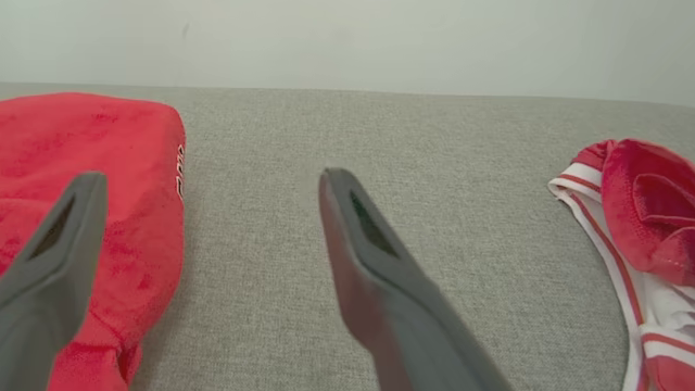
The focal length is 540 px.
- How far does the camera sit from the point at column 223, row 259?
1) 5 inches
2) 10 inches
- 2
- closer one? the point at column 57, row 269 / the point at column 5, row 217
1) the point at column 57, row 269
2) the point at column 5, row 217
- 1
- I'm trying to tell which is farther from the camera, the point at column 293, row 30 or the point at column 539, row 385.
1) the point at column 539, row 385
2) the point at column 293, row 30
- 2
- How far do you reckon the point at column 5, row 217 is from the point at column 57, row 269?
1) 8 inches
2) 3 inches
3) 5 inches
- 3
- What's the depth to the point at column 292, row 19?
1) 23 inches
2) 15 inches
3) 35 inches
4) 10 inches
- 1
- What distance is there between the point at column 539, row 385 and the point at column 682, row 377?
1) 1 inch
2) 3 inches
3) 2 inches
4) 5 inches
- 3
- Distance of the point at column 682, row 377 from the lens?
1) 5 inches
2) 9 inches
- 2
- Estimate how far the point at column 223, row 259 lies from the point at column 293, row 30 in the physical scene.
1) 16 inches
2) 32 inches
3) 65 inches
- 1
